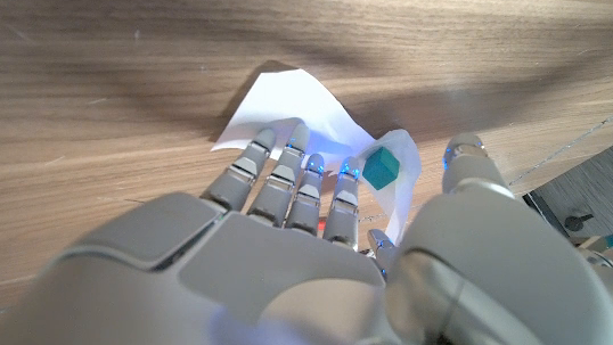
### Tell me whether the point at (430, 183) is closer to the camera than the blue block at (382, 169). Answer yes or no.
no

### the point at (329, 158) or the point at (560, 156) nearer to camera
the point at (329, 158)

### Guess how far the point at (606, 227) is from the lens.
roughly 126.4 cm

